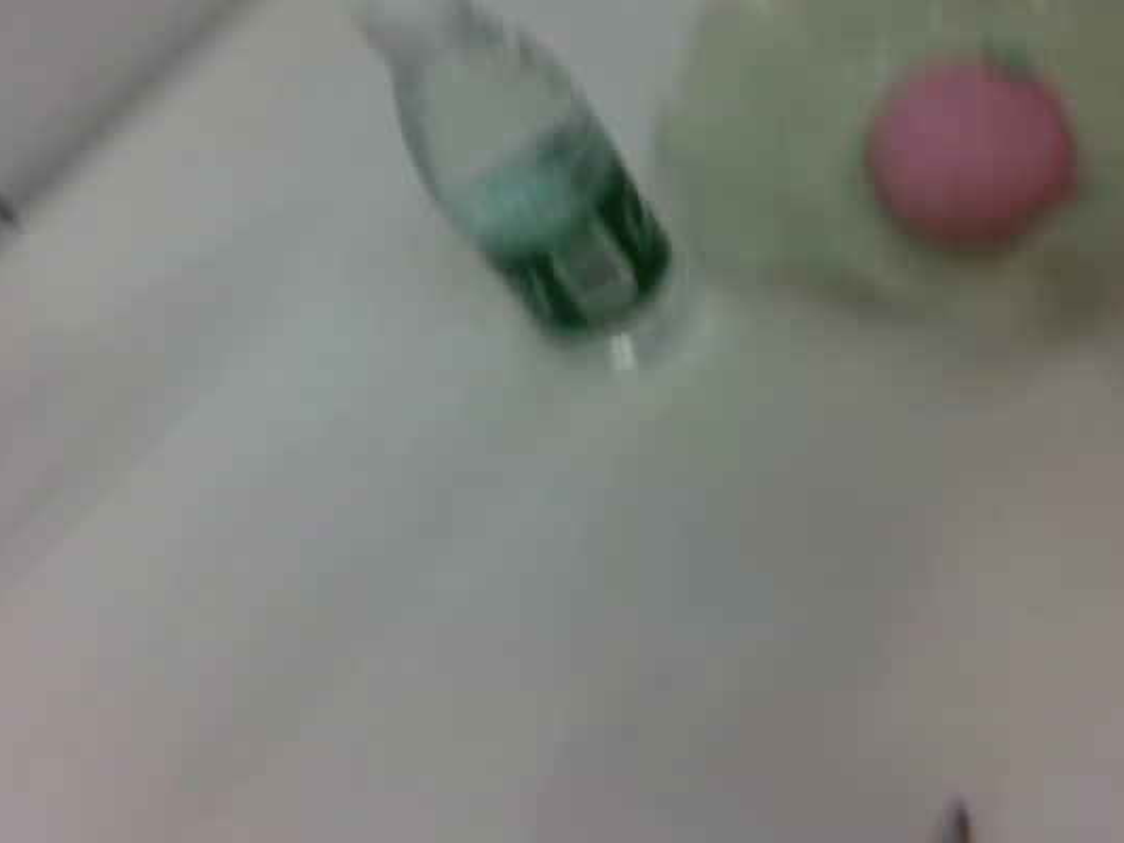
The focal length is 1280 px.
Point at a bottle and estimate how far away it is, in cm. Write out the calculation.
Location: (514, 157)
Edge pixels: (439, 201), (587, 103)
Span in pixels = √((587 − 439)² + (201 − 103)²) = 178 px
Real span ≈ 5.7 cm
Distance = focal length × real span ÷ span in pixels = 1280 × 5.7 ÷ 178 = 41.0 cm
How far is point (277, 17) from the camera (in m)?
0.794
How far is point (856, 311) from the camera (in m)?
0.444
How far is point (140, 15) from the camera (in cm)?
79.2
